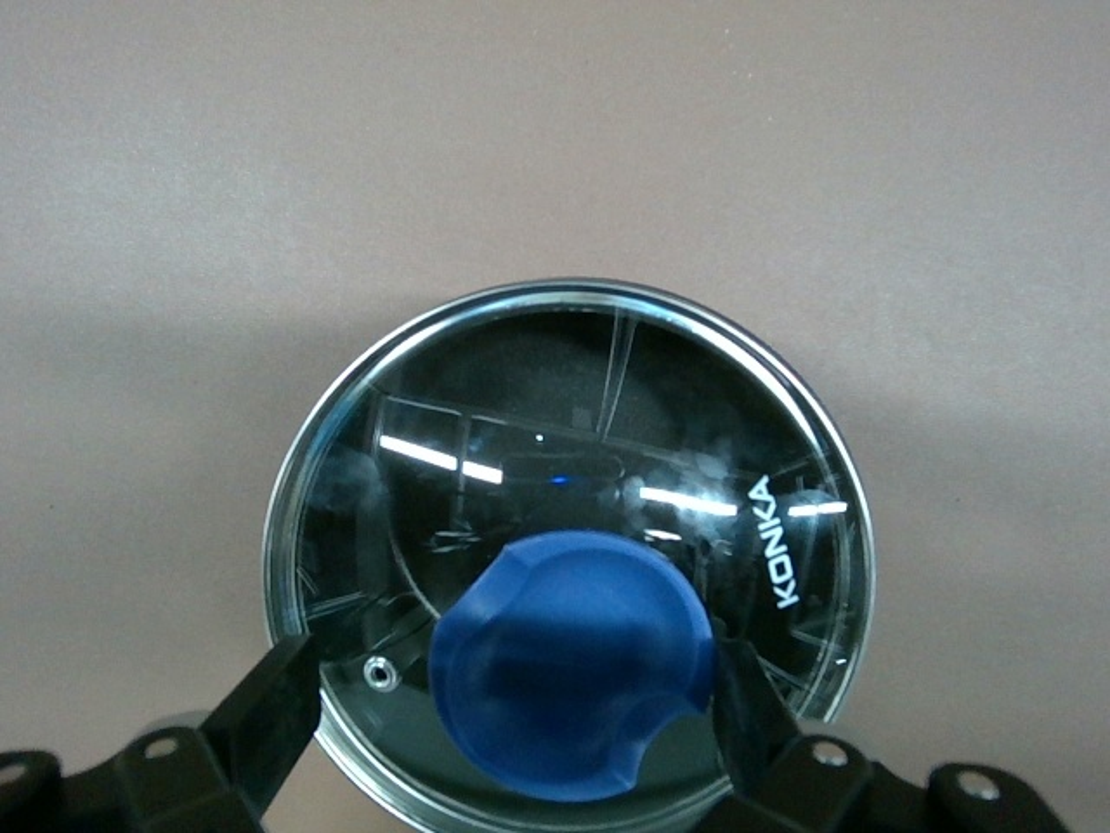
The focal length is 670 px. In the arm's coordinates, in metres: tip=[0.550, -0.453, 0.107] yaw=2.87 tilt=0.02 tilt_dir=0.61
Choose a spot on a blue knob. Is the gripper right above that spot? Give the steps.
Blue knob: pixel (573, 665)
Going straight down, the gripper lands at: (518, 678)
Gap right in the picture ≈ 0.014 m
Gap up in the picture ≈ 0.013 m
Picture right, in the arm's axes = (cos(yaw), sin(yaw)) = (cos(2.87), sin(2.87)) = (-0.963, 0.268)
Picture up, in the arm's axes = (-sin(yaw), cos(yaw)) = (-0.268, -0.963)
Move = gap right × picture right + gap up × picture up = 0.014 × (-0.963, 0.268) + 0.013 × (-0.268, -0.963) = (-0.017, -0.009) m
Goal = tip + move = (0.550, -0.453) + (-0.017, -0.009) = (0.533, -0.462) m
Length of the move = √((-0.017)² + (-0.009)²) = 0.019 m
Lined up (within 0.02 m)? 0.019 < 0.02, so yes
